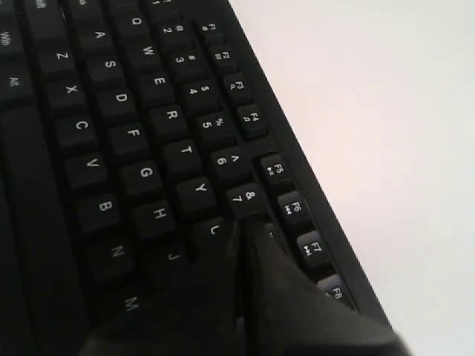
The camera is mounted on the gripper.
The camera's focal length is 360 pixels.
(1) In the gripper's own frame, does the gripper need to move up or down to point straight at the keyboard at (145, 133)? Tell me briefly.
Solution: Move up.
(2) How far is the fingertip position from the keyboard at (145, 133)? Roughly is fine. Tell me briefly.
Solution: Close to 77 mm.
